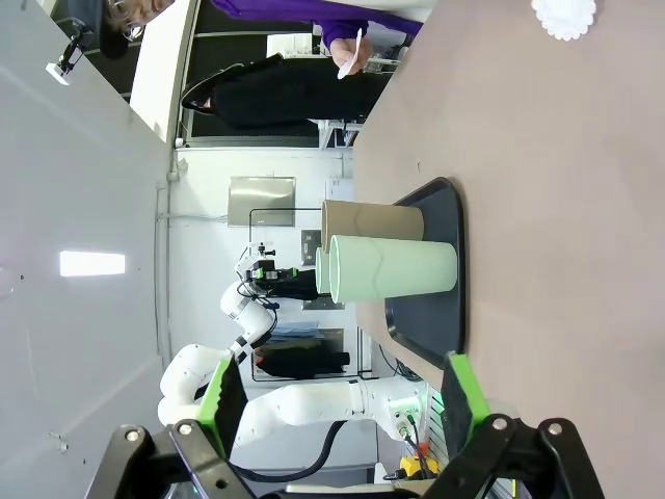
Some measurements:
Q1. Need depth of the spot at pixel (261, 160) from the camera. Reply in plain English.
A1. 4.52 m, roughly.

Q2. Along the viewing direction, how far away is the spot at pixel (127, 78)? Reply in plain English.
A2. About 3.87 m from the camera.

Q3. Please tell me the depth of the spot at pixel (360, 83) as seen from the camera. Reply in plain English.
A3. Estimated at 2.27 m.

